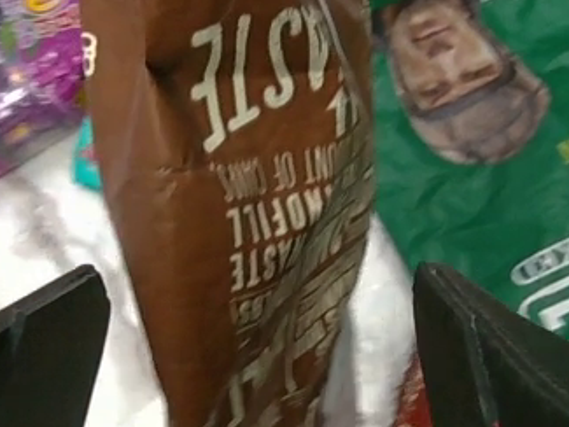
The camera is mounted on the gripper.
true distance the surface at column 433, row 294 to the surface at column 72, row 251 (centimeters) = 33.1
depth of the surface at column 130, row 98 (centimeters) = 9.1
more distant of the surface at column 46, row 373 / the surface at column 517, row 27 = surface at column 517, row 27
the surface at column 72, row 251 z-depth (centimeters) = 42.1
